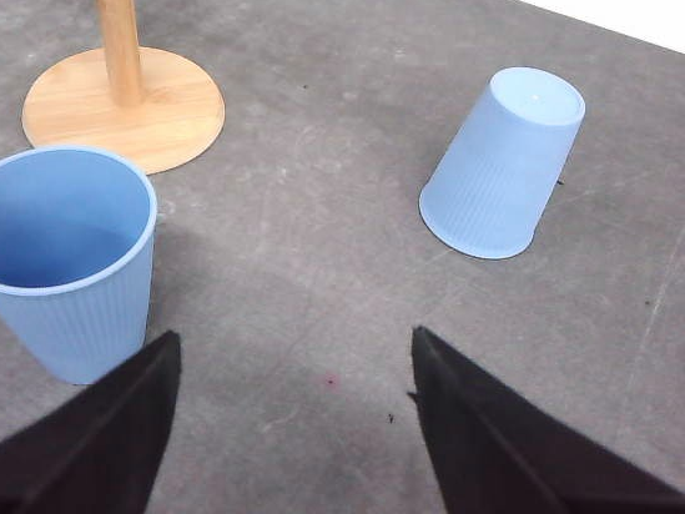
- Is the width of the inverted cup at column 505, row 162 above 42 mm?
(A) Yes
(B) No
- (A)
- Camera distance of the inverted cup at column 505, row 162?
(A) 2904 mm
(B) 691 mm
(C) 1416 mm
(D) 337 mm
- (D)
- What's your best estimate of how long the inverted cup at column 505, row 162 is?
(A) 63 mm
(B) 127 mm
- (B)
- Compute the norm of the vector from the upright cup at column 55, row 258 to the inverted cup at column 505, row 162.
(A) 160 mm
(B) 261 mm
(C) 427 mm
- (B)
